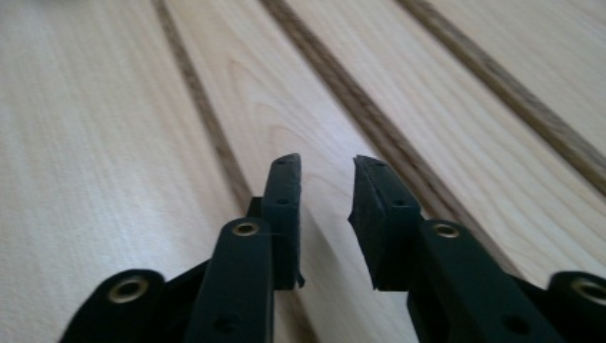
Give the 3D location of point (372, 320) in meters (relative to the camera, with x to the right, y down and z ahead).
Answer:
(0.026, 0.056, 0.116)

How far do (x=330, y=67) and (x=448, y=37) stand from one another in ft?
0.245

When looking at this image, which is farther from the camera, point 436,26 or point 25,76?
point 436,26

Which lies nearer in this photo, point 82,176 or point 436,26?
point 82,176

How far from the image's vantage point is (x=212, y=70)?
16.1 centimetres

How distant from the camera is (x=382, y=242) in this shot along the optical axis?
2.97 inches

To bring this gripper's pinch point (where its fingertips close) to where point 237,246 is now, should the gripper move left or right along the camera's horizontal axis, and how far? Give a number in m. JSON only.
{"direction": "left", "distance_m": 0.022}

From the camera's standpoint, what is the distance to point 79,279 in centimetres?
11.7

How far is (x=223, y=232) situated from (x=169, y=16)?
159 millimetres

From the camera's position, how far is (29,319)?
0.111 meters

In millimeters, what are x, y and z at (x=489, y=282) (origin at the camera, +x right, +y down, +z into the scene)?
(33, 20, 55)

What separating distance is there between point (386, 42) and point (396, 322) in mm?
144

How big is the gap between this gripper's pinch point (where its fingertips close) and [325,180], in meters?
0.027

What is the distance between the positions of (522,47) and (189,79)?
190 millimetres

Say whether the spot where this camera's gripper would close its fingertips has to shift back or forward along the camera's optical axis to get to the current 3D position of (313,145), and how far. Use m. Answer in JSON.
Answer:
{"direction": "forward", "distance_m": 0.034}

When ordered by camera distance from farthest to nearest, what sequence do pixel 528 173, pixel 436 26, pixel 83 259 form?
pixel 436 26 → pixel 528 173 → pixel 83 259

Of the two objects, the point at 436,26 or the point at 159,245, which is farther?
the point at 436,26

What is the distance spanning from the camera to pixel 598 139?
157 mm

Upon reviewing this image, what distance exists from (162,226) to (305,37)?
0.124 m

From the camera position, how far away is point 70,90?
151 mm

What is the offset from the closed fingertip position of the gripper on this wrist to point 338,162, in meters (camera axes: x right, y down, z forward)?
(0.008, -0.011, 0.031)

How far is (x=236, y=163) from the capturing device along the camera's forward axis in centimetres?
14.0

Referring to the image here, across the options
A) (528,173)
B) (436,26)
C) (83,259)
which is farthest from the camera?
(436,26)

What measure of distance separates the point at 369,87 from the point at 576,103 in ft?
0.370

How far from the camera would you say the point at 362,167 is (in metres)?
0.093

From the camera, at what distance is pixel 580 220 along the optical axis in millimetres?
138

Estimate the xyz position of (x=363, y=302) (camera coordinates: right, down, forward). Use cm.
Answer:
(2.4, 5.0, 11.9)
